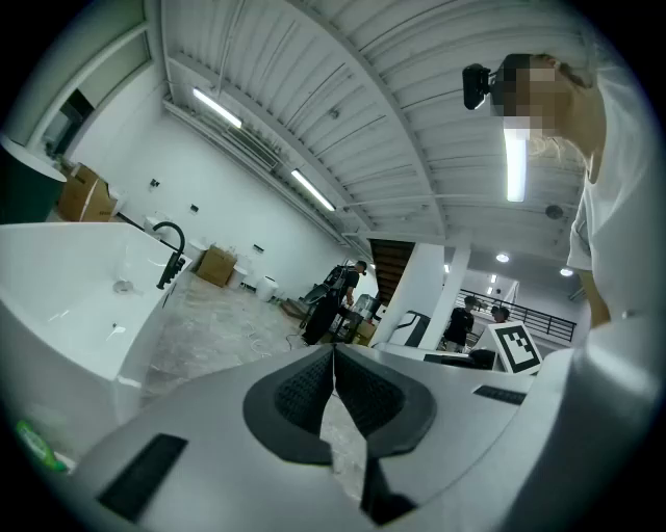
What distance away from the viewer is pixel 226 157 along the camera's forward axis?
283.5cm

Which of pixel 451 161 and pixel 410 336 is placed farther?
pixel 410 336

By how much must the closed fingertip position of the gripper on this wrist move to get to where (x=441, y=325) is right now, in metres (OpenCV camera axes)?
(1.546, 0.790, 1.780)

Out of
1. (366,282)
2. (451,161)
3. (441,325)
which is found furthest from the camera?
(366,282)

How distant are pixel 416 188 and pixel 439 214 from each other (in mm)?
528

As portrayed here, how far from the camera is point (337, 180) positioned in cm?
287.6

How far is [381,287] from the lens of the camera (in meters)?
4.86

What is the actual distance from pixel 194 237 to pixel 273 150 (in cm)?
257.8

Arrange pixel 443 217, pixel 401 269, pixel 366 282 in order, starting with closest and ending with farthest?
pixel 443 217, pixel 401 269, pixel 366 282

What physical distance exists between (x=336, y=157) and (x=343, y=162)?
0.15m

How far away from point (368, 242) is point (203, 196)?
428.8 centimetres

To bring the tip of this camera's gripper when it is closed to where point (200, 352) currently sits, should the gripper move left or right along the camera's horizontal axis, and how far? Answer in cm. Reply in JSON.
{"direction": "left", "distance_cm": 108.2}

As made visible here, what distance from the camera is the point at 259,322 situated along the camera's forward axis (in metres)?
2.30

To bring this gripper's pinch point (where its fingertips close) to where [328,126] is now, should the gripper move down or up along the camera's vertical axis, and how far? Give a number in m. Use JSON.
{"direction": "up", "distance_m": 2.040}

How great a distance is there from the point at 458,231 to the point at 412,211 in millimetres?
888

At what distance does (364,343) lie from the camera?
107.49 inches

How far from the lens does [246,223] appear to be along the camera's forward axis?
3.50 m

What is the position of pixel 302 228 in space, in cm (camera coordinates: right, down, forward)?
(-85.5, -111.0, 441.9)

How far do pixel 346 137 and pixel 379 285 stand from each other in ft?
13.41

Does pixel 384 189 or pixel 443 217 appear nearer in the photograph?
pixel 443 217

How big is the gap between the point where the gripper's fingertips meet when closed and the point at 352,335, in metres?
2.96

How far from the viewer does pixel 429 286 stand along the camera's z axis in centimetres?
369.4

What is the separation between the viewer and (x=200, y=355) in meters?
0.93

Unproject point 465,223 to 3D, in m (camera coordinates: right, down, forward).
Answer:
(2.197, -0.702, 2.085)

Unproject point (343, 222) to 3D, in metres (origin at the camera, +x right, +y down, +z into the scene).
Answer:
(0.338, -1.240, 4.360)

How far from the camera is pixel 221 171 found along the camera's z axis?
286.2cm

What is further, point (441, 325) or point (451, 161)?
point (441, 325)
